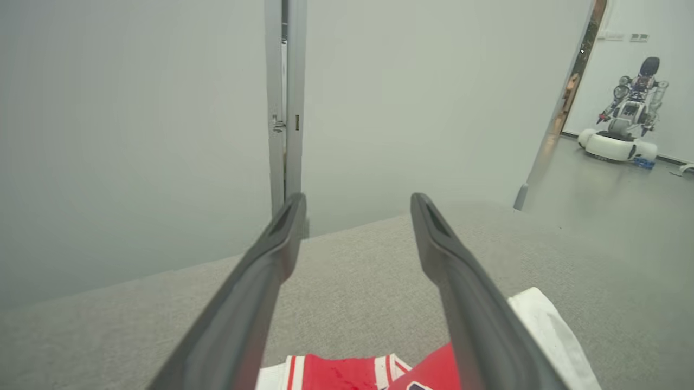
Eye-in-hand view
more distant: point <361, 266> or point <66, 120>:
Point <66, 120>.
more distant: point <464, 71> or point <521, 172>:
Point <521, 172>.
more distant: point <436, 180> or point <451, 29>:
Point <436, 180>.
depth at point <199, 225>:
58.3 centimetres.
